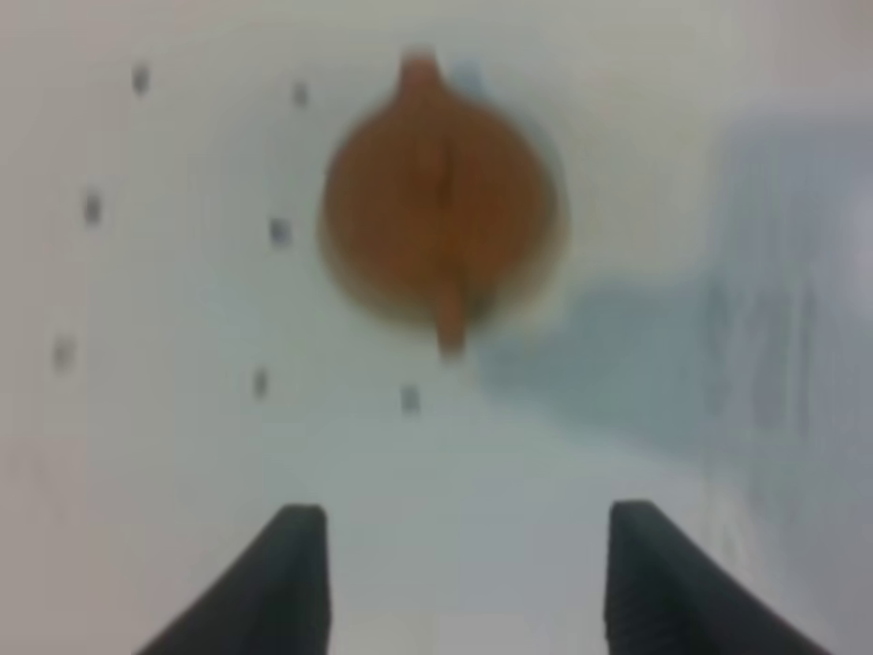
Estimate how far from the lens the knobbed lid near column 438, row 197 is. Looks like 12.2 inches.
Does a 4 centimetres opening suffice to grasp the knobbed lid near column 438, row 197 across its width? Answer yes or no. no
